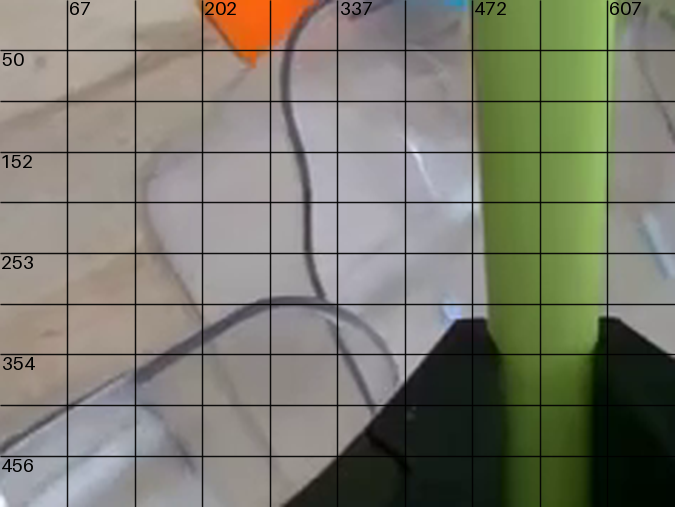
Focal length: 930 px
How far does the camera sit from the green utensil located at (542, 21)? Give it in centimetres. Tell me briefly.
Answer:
Close to 7.7 centimeters.
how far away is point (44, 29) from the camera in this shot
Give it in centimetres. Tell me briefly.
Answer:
Estimated at 28.6 centimeters.
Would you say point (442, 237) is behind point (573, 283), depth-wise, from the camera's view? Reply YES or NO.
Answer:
YES
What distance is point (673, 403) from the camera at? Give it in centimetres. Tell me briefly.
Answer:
It's about 7.8 centimeters away.
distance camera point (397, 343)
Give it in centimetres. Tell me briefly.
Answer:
Somewhere near 34.0 centimeters.
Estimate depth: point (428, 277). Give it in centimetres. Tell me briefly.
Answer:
Its depth is about 35.2 centimeters.
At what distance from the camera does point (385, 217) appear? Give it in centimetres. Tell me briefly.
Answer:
That's 34.5 centimeters.
